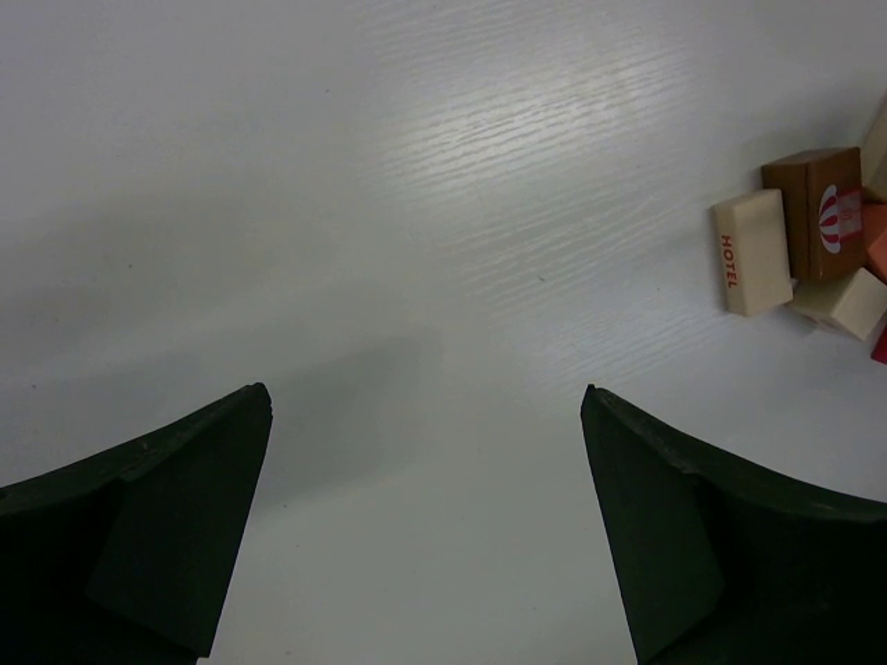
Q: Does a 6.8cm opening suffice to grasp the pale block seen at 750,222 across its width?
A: Yes.
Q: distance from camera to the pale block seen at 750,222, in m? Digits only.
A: 0.266
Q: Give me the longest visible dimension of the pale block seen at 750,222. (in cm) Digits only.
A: 5.9
